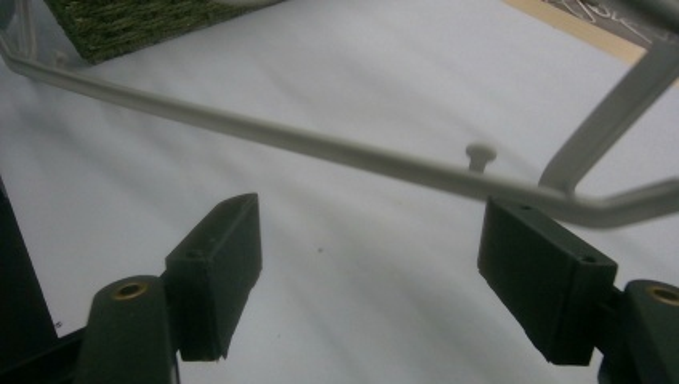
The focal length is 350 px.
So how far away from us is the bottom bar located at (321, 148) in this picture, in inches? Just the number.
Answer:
9.7
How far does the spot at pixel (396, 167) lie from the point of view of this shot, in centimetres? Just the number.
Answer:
24.0
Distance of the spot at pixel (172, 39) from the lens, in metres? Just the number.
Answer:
0.320
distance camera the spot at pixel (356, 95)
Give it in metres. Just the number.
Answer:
0.291
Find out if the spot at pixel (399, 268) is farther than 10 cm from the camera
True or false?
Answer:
True
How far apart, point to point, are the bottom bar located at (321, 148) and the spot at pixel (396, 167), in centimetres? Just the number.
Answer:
5.5
